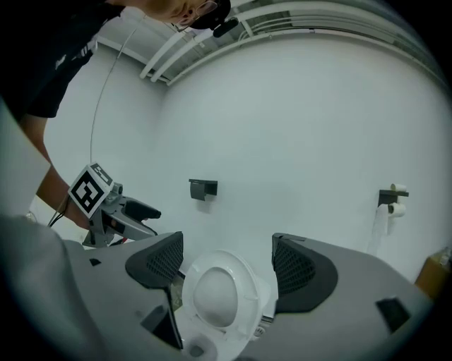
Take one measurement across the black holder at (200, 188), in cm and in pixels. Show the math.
True span ≈ 17.9 cm
Opposite edges: (190, 190), (217, 190)
Span in pixels = 217 - 190 = 27 px
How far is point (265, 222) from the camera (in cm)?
54.7
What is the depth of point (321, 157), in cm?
42.1
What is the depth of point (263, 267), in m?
0.53
